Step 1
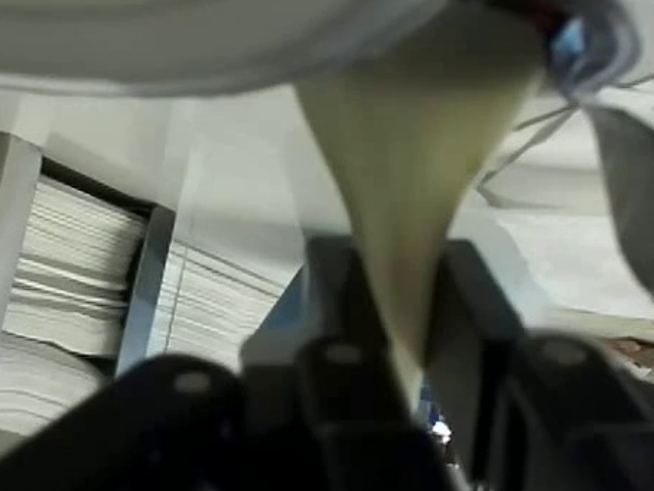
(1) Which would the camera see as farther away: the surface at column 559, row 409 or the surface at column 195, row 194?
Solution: the surface at column 195, row 194
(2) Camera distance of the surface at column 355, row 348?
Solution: roughly 12.9 centimeters
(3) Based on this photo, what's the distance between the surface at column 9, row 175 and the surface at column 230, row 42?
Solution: roughly 33.9 centimeters
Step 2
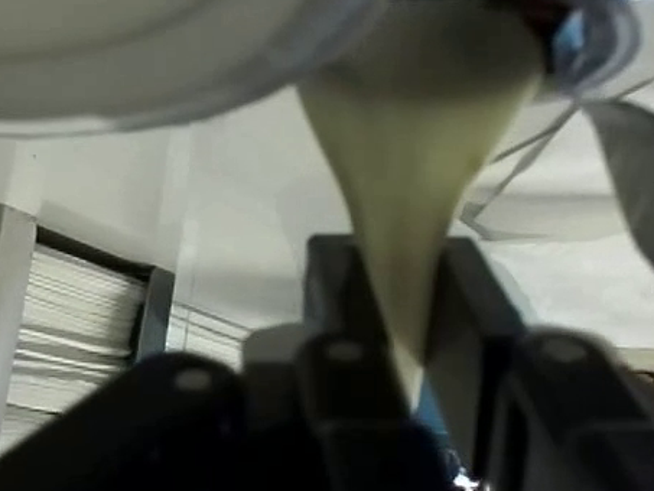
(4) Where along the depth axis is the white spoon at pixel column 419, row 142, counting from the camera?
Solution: roughly 15.3 centimeters
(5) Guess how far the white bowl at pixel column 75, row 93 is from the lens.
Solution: roughly 14.8 centimeters
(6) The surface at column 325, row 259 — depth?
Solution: roughly 15.9 centimeters
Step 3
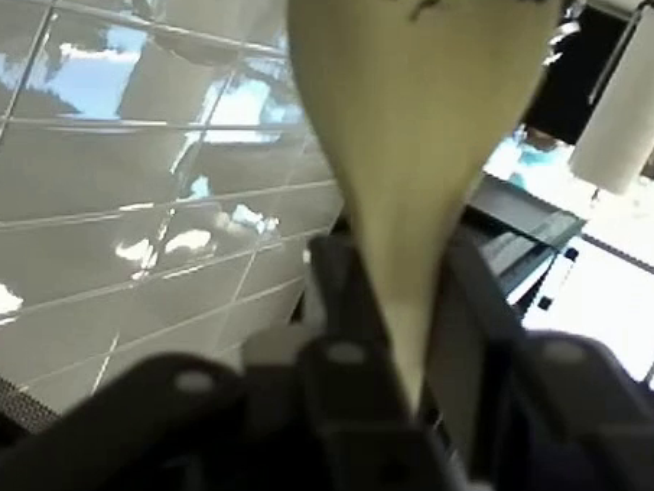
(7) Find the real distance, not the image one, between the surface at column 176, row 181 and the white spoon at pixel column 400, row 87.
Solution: roughly 111.3 centimeters
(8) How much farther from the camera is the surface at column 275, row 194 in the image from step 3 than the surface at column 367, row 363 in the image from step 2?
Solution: 147.8 centimeters
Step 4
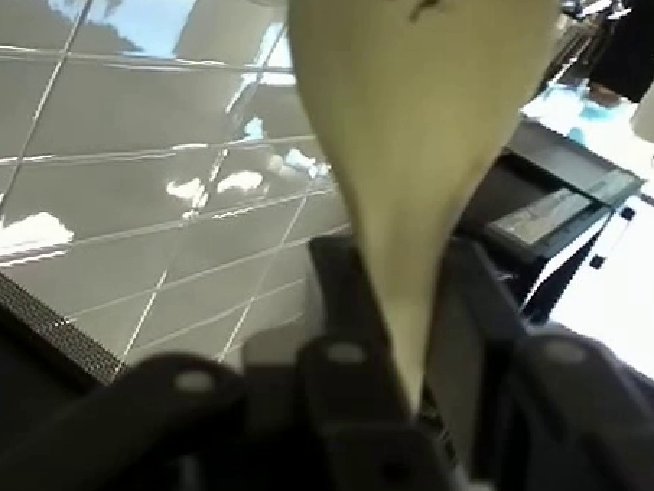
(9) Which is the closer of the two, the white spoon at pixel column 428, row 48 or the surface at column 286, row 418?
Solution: the surface at column 286, row 418
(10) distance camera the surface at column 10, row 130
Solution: roughly 86.8 centimeters
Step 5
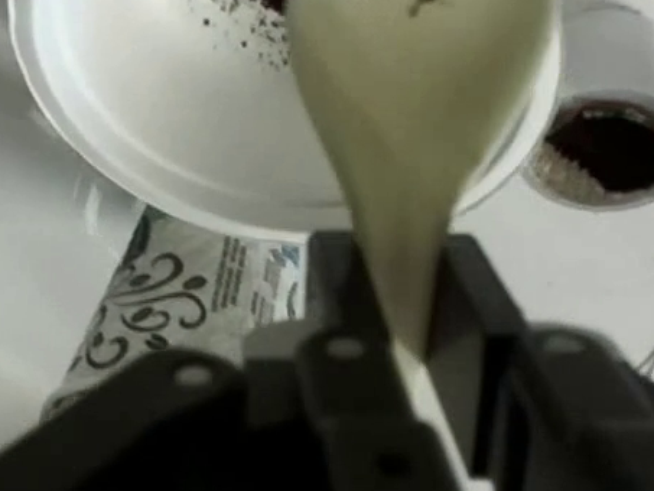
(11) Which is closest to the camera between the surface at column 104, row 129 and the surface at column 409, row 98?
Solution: the surface at column 409, row 98
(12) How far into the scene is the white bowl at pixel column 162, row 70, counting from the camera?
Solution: roughly 34.2 centimeters
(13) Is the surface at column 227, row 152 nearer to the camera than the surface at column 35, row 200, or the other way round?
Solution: the surface at column 227, row 152
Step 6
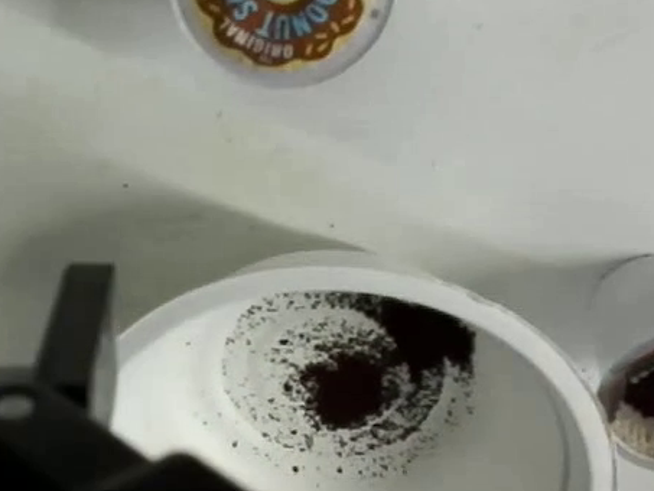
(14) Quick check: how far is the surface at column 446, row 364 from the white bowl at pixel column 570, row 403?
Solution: roughly 6.0 centimeters
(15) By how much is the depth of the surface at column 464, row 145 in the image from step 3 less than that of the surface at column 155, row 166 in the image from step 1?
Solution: 30.3 centimeters
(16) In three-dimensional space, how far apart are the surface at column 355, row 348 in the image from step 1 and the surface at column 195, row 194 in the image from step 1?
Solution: roughly 38.1 centimeters
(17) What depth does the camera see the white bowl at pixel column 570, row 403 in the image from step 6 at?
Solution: roughly 29.1 centimeters
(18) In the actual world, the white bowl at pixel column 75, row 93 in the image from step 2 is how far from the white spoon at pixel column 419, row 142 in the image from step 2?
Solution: roughly 4.9 centimeters
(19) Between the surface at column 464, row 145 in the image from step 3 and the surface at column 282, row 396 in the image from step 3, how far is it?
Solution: roughly 5.1 centimeters
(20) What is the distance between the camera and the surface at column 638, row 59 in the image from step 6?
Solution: roughly 28.9 centimeters
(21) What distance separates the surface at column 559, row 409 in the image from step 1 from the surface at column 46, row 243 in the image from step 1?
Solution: roughly 39.8 centimeters
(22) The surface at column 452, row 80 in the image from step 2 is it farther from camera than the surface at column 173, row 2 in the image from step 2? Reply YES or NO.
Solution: YES
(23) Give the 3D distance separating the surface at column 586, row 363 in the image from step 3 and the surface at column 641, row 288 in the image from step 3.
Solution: roughly 587.1 centimeters
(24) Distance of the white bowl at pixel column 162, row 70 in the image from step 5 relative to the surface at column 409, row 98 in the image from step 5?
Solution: roughly 20.1 centimeters
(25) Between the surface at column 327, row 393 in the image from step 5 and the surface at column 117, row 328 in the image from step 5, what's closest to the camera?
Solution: the surface at column 327, row 393 in the image from step 5
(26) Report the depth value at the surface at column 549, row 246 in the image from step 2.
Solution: roughly 40.6 centimeters
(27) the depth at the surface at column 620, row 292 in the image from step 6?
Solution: roughly 33.0 centimeters
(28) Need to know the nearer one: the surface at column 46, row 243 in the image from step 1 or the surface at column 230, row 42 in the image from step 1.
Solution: the surface at column 230, row 42 in the image from step 1
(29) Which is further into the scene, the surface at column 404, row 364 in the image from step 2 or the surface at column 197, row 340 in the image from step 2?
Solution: the surface at column 197, row 340 in the image from step 2
